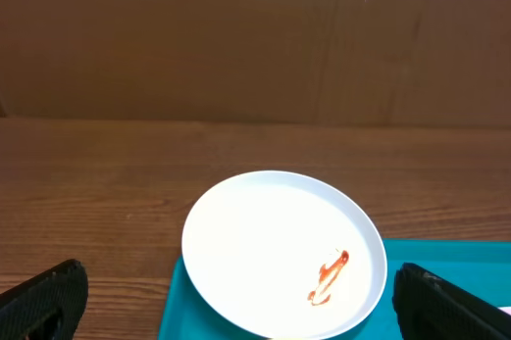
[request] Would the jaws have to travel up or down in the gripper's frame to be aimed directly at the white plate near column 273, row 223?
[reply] Down
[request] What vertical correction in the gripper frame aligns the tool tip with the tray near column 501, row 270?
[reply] 15.8 centimeters down
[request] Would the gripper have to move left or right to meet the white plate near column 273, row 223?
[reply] Right
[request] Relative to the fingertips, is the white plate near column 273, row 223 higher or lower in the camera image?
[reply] Higher
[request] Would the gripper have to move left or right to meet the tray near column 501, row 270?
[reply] Right
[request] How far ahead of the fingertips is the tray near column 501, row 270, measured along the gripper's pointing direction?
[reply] Approx. 16.3 centimeters
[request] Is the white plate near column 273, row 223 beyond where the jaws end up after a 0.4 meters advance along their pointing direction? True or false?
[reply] False
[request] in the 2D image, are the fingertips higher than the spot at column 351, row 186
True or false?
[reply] False
